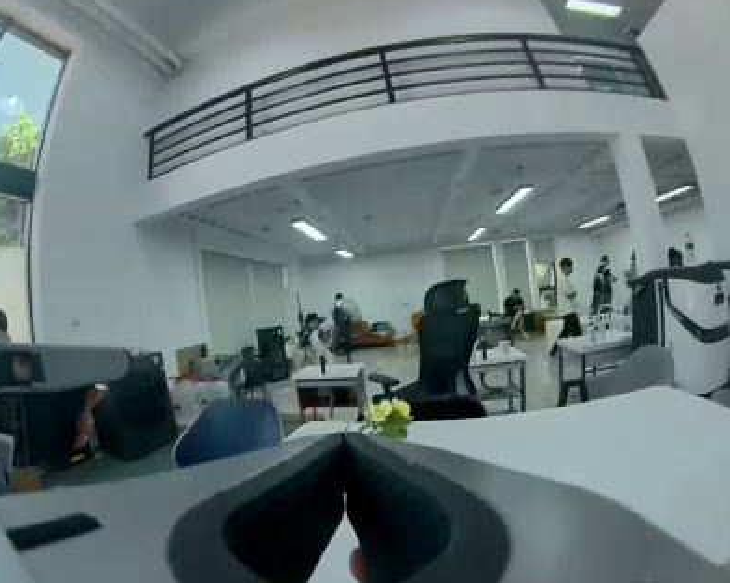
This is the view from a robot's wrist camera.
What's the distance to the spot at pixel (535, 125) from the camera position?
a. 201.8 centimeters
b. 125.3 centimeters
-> a.
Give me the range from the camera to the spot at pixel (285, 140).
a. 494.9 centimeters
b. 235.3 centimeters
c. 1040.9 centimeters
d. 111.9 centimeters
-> b.
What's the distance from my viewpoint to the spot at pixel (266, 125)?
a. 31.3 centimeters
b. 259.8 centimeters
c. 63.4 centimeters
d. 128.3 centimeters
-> b.
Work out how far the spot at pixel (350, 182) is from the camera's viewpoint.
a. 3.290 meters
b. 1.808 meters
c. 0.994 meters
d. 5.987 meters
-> a.
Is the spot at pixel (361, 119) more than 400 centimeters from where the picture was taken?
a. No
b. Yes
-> a.
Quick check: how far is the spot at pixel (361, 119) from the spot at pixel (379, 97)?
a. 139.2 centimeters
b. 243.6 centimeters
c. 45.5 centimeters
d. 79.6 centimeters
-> c.
